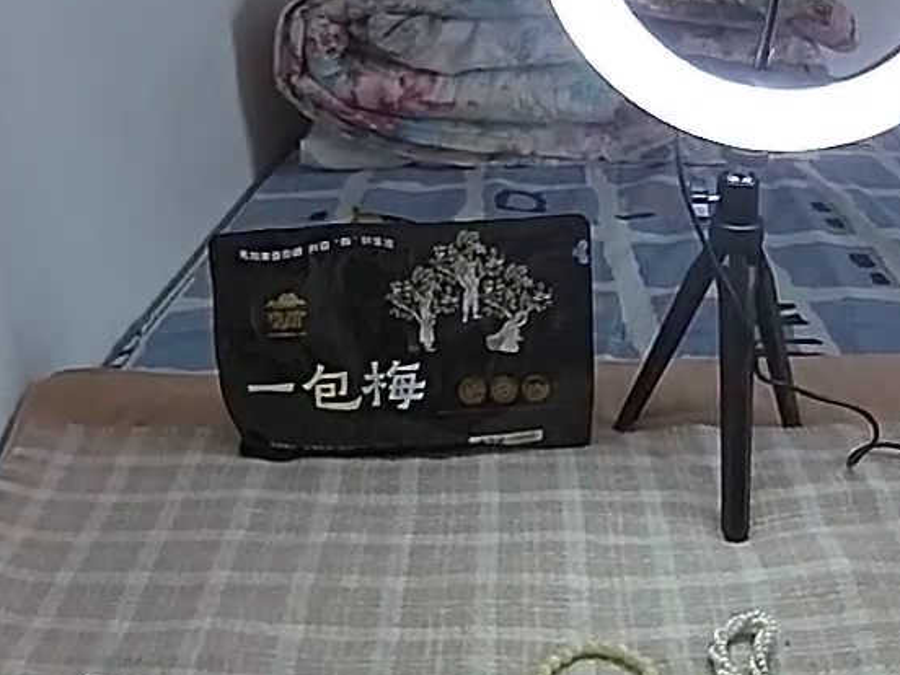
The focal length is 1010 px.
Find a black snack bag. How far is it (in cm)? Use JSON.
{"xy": [356, 333], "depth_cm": 59.8}
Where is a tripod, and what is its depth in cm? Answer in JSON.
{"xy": [726, 266], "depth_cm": 55.7}
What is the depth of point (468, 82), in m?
1.200
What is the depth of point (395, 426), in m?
0.616
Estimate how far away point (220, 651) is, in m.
0.461
